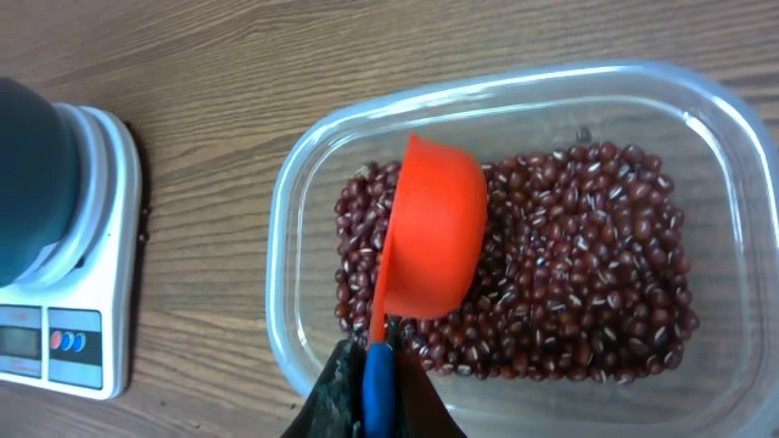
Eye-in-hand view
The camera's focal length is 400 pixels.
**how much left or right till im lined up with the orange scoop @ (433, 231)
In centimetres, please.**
1.4 to the right

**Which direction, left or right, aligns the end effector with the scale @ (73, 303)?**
left

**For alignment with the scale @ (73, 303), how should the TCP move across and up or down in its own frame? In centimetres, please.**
23.0 to the left / 10.6 down

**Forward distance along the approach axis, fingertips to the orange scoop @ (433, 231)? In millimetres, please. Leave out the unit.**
30

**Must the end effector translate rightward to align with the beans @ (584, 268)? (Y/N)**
Y

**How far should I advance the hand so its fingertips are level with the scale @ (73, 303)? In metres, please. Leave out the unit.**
0.161

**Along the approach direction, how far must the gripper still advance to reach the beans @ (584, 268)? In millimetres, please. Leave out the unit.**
60

